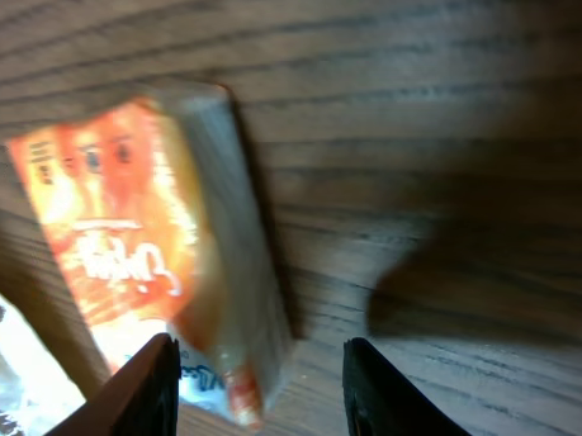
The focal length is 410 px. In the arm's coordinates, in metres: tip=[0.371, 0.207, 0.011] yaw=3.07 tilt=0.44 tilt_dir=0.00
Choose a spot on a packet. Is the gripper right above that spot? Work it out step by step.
Packet: pixel (136, 180)
Spot straight below the gripper: (270, 356)
Offset right in the image ≈ -0.025 m
Offset up in the image ≈ 0.042 m
Image right, in the arm's axes = (cos(yaw), sin(yaw)) = (cos(3.07), sin(3.07)) = (-0.997, 0.072)
Image up, in the arm's axes = (-sin(yaw), cos(yaw)) = (-0.072, -0.997)
Move = offset right × image right + offset up × image up = -0.025 × (-0.997, 0.072) + 0.042 × (-0.072, -0.997) = (0.022, -0.044) m
New position = tip + move = (0.371, 0.207) + (0.022, -0.044) = (0.393, 0.163) m
Length of the move = √(0.022² + (-0.044)²) = 0.049 m
Lined up (within 0.02 m)? 0.049 ≥ 0.02, so no
